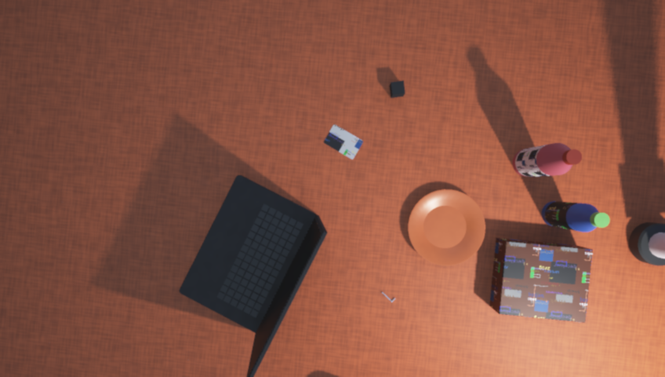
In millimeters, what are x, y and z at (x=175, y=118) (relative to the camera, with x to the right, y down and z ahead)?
(-400, -178, 899)

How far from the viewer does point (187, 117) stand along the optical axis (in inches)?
35.35

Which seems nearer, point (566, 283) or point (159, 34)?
point (566, 283)

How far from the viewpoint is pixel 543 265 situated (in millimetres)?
817

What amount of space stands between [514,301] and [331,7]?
2.730 ft

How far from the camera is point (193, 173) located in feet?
2.948

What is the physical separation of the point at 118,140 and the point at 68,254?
0.320 metres

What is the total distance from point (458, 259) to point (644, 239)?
1.407 feet

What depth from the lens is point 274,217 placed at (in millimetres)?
881

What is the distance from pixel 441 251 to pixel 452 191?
15.1 centimetres

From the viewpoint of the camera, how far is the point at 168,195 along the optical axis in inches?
35.48

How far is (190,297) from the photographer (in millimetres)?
889

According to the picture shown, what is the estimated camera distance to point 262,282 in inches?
34.73

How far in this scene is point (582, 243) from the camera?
0.868m

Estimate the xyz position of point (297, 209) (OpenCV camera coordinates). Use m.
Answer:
(-0.087, 0.052, 0.879)

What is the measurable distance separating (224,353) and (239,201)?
1.281 ft

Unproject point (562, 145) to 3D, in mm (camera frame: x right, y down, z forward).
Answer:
(477, -89, 733)

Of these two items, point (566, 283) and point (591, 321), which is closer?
point (566, 283)

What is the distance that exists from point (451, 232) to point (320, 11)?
2.100ft

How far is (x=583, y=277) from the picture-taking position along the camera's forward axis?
81.4cm
